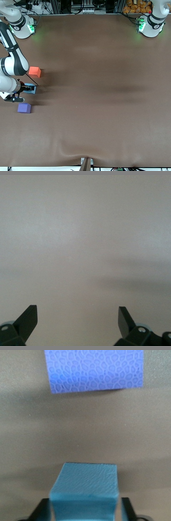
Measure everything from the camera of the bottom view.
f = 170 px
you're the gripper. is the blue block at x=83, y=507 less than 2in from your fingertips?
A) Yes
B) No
A
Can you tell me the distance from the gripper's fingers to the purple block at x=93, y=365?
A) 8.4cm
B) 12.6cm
B
